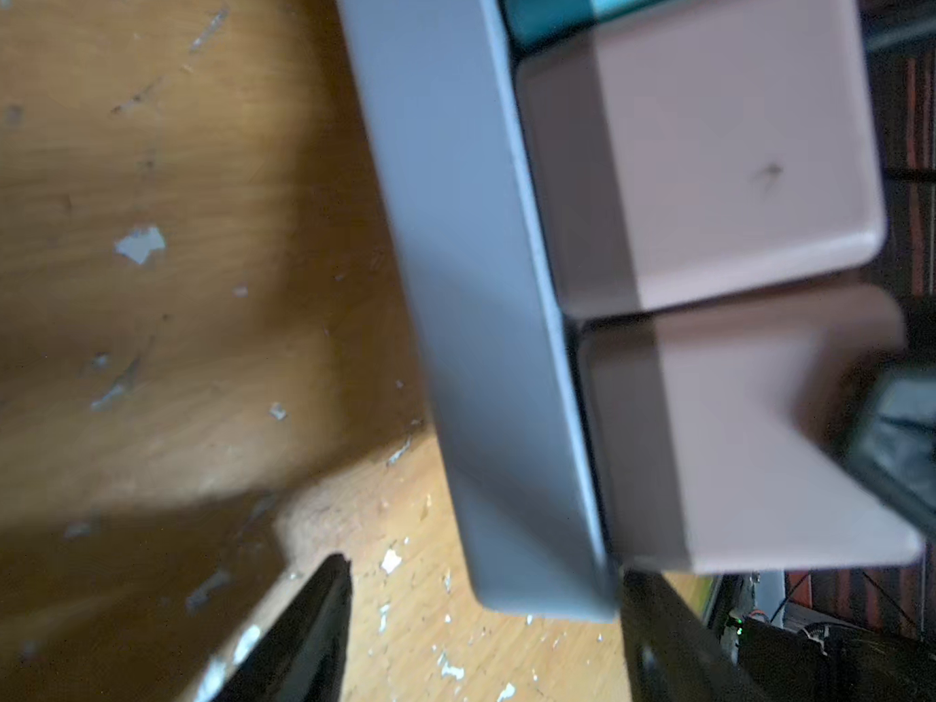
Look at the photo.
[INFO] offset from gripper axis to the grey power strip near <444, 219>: left 0.01 m and up 0.07 m
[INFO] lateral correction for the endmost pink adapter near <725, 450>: right
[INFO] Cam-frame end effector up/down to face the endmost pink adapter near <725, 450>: up
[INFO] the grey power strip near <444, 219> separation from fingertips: 0.07 m
